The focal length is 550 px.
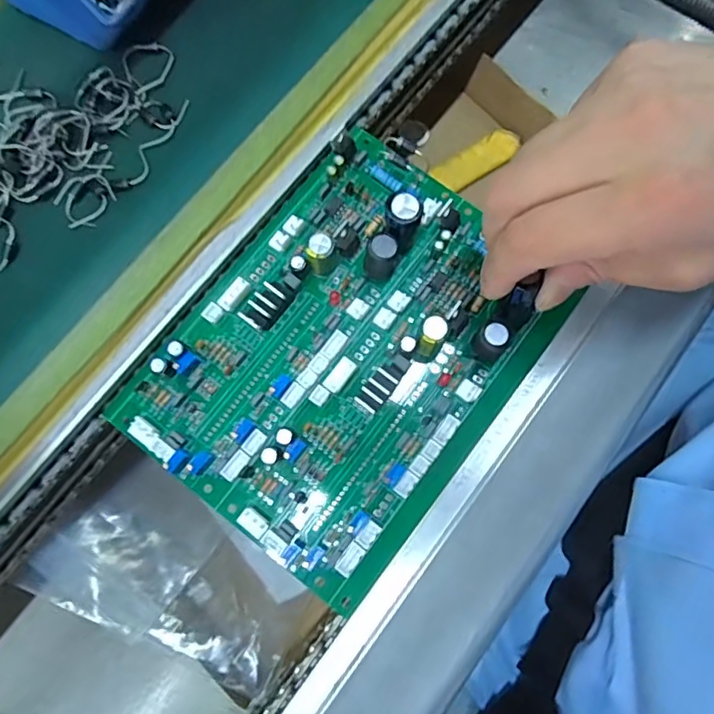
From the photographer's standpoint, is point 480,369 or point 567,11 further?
point 567,11

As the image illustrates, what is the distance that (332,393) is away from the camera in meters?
0.237

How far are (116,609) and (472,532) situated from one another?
18.7cm

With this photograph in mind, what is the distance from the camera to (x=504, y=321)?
24.7 cm

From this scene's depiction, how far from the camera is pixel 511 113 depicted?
0.372 metres

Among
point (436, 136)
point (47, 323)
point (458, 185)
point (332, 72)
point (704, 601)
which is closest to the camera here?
point (704, 601)

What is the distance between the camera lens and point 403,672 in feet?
0.677

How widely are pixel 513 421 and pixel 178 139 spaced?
0.200 m

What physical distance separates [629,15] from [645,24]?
13 mm

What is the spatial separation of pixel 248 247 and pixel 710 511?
219mm

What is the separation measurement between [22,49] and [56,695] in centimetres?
34.3

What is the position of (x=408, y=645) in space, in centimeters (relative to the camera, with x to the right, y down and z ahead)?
(1.9, 10.8, 20.7)

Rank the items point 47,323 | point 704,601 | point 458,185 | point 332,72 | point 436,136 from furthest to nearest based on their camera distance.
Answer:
1. point 436,136
2. point 458,185
3. point 332,72
4. point 47,323
5. point 704,601

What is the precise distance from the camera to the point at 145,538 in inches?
11.92

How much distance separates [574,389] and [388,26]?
19.4 cm

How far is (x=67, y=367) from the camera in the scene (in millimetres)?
230

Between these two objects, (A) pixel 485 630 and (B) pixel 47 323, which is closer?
(A) pixel 485 630

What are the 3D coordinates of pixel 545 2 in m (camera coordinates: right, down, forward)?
(0.138, -0.260, 0.405)

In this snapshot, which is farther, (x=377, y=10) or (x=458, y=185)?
(x=458, y=185)

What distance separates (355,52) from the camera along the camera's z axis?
263 mm

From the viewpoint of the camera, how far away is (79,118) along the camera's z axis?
259 mm

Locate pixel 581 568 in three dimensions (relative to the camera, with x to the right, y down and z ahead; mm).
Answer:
(123, 116, 304)

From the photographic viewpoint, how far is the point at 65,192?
253 mm
